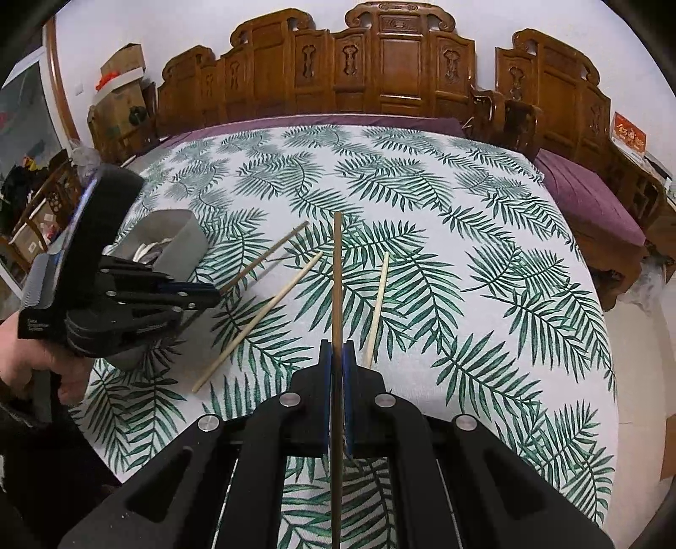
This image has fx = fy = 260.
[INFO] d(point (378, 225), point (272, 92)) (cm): 132
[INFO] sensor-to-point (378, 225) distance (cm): 31
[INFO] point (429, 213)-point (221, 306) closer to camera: point (221, 306)
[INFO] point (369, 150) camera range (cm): 47
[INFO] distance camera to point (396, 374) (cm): 19
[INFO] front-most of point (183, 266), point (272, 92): point (183, 266)
